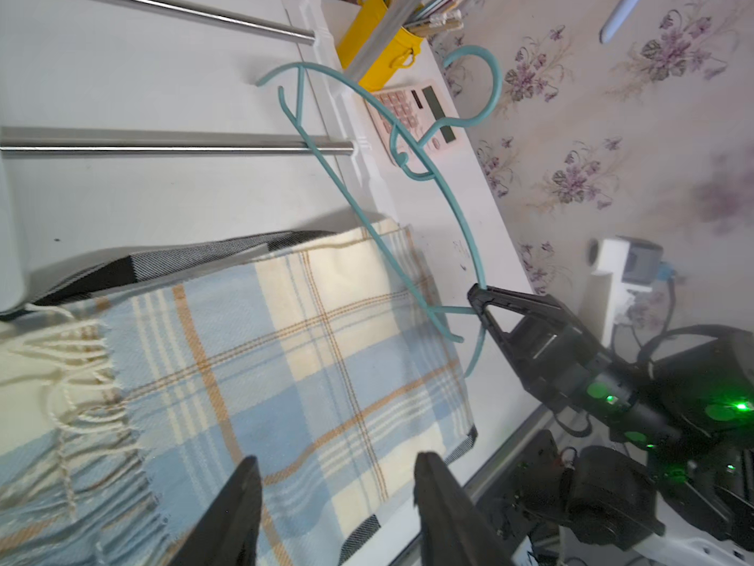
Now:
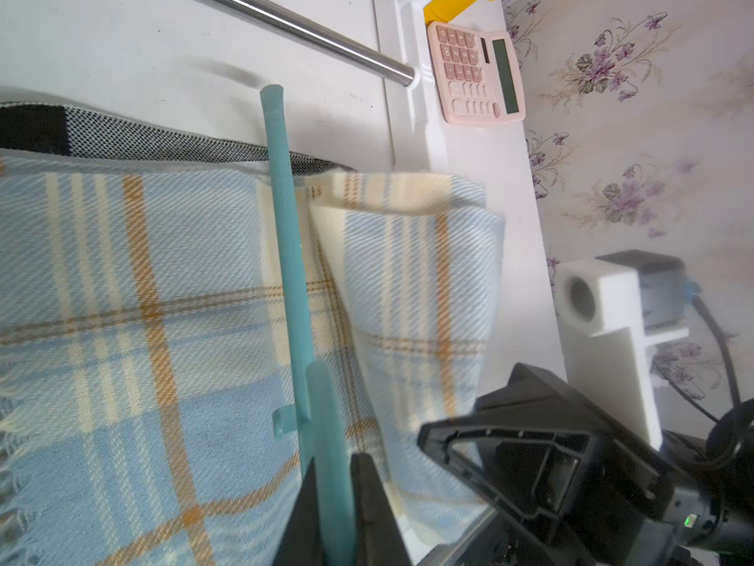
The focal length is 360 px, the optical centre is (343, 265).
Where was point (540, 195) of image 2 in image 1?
[502, 193]
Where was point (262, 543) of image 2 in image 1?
[298, 500]
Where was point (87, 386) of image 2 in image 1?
[175, 416]
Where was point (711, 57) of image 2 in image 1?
[607, 52]
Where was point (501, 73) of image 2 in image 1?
[434, 113]
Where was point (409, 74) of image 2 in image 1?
[350, 147]
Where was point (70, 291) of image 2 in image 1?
[156, 363]
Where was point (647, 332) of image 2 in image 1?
moved
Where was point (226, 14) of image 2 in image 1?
[213, 154]
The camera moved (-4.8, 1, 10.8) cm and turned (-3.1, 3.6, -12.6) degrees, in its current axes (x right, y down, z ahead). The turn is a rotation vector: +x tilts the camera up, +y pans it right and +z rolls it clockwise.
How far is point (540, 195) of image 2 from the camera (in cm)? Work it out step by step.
Same point in image 1: (502, 193)
Lens distortion: small
Without the rotation = (502, 193) rotated by (3.1, -3.6, 12.6) degrees = (491, 208)
Parallax in x = 491 - 540 = -49 px
Pixels from centre = 491 - 343 = 148 px
Depth = (focal length * move right - pixels from centre * move ahead) / parallax = (360 * (-4.8) - 148 * 10.8) / (-49) = (-1728 - 1598.4) / (-49) = -3326.4 / (-49) = 67.9 cm
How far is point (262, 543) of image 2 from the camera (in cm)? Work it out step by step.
Same point in image 1: (298, 500)
Lens distortion: small, but non-square pixels can throw off triangulation
Depth by eye: about 19.9 cm
